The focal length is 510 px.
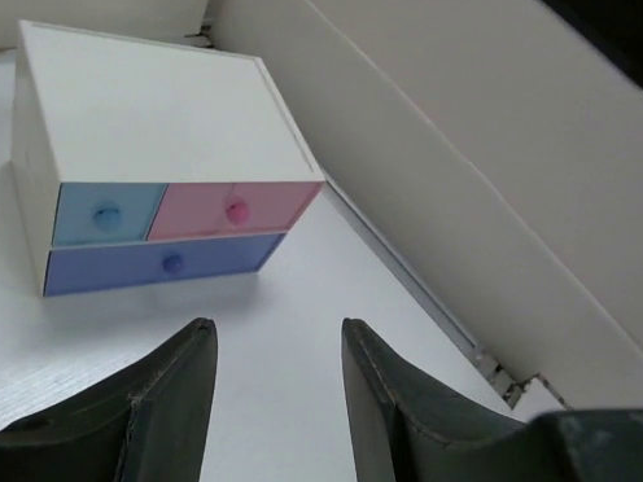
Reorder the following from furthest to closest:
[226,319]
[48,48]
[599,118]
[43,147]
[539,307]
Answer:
[539,307]
[599,118]
[226,319]
[48,48]
[43,147]

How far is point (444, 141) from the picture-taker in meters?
0.67

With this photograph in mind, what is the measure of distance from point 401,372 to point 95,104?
369mm

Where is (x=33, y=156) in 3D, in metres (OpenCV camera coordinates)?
(-0.228, -0.067, 0.392)

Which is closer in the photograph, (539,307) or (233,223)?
(233,223)

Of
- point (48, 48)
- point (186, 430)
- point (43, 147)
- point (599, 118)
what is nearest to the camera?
point (186, 430)

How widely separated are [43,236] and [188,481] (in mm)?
349

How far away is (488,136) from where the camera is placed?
639mm

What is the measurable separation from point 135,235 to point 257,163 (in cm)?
11.8

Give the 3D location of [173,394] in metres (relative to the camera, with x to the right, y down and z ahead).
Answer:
(-0.028, 0.029, 0.093)

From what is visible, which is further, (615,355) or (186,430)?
(615,355)

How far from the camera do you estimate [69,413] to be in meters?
0.08

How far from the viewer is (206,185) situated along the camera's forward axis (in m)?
0.40

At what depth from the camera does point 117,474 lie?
0.06 meters

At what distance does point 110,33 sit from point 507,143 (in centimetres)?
55.9

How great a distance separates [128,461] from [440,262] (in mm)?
694

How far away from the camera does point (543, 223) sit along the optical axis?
63.2cm

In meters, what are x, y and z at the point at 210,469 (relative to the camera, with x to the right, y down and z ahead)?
(-0.095, 0.197, 0.420)

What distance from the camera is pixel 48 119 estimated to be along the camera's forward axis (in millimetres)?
354

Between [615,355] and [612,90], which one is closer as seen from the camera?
[612,90]

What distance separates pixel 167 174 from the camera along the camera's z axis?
0.38m

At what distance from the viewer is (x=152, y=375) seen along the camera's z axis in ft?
0.31

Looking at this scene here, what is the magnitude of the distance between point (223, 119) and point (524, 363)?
52.9 centimetres
